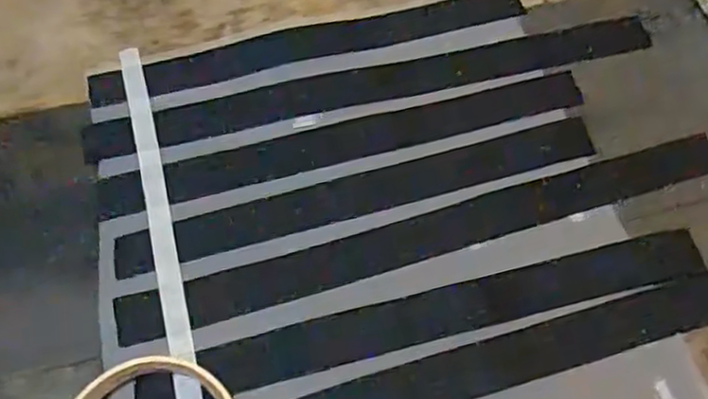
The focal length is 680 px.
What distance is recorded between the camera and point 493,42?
1.421 feet

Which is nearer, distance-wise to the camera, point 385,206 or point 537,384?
point 537,384

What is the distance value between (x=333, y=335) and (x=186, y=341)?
0.241ft

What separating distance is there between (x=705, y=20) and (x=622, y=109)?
0.092 metres

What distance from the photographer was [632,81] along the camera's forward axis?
1.386ft

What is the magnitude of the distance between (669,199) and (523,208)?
0.277 feet

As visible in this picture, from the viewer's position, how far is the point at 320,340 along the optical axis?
0.353m

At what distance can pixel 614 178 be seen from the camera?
1.285ft

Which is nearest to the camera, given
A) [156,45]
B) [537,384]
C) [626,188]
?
[537,384]

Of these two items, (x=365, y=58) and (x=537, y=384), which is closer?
(x=537, y=384)

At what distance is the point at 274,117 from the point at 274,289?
0.103 meters

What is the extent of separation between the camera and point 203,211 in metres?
0.380

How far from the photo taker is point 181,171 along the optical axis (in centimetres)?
38.8

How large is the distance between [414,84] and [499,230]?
10.5cm

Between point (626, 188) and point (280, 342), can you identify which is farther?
point (626, 188)

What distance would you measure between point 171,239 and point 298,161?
0.281ft

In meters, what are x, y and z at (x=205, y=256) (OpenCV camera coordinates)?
(-0.080, 0.030, 0.370)

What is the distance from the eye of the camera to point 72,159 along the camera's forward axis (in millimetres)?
393

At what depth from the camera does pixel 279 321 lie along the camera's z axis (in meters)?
0.355

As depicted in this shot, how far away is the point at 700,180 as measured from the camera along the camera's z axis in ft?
1.298

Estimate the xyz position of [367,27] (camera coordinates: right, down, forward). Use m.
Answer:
(0.009, -0.111, 0.435)

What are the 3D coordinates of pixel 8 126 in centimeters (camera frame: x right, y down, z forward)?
(-20.5, -4.3, 40.1)

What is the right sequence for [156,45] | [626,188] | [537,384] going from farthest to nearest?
[156,45] > [626,188] > [537,384]
